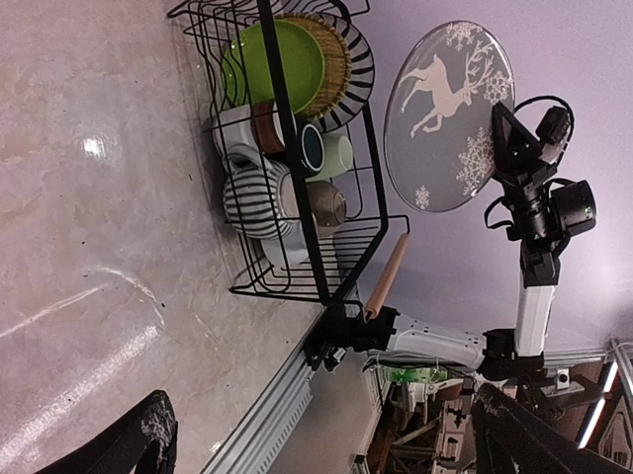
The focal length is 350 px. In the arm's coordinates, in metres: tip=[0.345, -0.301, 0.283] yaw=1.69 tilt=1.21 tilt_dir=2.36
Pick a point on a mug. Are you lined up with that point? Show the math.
Mug: at (258, 197)
Spot straight below the gripper: (24, 327)
Error right in the picture ≈ 0.227 m
Error up in the picture ≈ 0.148 m
Picture right, in the arm's axes = (cos(yaw), sin(yaw)) = (cos(1.69), sin(1.69)) = (-0.119, 0.993)
Picture up, in the arm's axes = (-sin(yaw), cos(yaw)) = (-0.993, -0.119)
Move = error right × picture right + error up × picture up = 0.227 × (-0.119, 0.993) + 0.148 × (-0.993, -0.119) = (-0.174, 0.208) m
New position = tip + move = (0.345, -0.301) + (-0.174, 0.208) = (0.171, -0.093) m
Distance to move = √((-0.174)² + 0.208²) = 0.271 m
Lined up (within 0.02 m)? 0.271 ≥ 0.02, so no
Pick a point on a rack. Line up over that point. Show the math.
Rack: at (323, 280)
Spot straight below the gripper: (24, 327)
Error right in the picture ≈ 0.259 m
Error up in the picture ≈ 0.051 m
Picture right, in the arm's axes = (cos(yaw), sin(yaw)) = (cos(1.69), sin(1.69)) = (-0.119, 0.993)
Picture up, in the arm's axes = (-sin(yaw), cos(yaw)) = (-0.993, -0.119)
Move = error right × picture right + error up × picture up = 0.259 × (-0.119, 0.993) + 0.051 × (-0.993, -0.119) = (-0.081, 0.251) m
New position = tip + move = (0.345, -0.301) + (-0.081, 0.251) = (0.264, -0.050) m
Distance to move = √((-0.081)² + 0.251²) = 0.264 m
Lined up before moving (within 0.02 m)? 0.264 ≥ 0.02, so no
